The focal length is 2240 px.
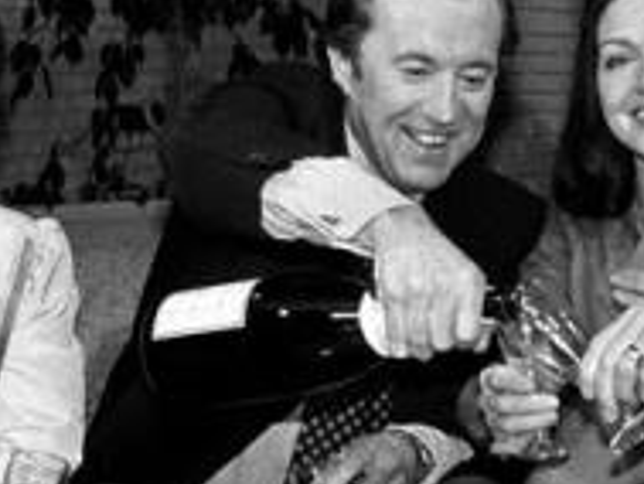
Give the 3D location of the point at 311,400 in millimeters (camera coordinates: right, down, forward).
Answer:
(-12, 191, 2689)

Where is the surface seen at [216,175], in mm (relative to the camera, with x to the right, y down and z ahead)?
(-123, -77, 2605)

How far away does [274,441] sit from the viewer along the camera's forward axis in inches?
107

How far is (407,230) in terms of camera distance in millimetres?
2271

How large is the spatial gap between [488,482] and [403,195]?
0.39 m

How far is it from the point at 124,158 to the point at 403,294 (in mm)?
5671

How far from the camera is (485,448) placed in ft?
9.12

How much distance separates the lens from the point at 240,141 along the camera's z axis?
8.64 feet

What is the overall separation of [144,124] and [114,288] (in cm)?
384

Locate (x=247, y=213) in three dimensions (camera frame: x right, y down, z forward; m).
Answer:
(-0.09, -0.03, 2.56)

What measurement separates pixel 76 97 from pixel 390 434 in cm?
538

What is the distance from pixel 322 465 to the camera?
252 centimetres

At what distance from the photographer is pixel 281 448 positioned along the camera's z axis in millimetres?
2722

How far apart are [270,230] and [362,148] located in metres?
0.33

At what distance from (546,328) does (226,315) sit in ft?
1.27

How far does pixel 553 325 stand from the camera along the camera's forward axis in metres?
2.24

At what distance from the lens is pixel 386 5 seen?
2.76 meters

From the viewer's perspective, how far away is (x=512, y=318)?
2255mm
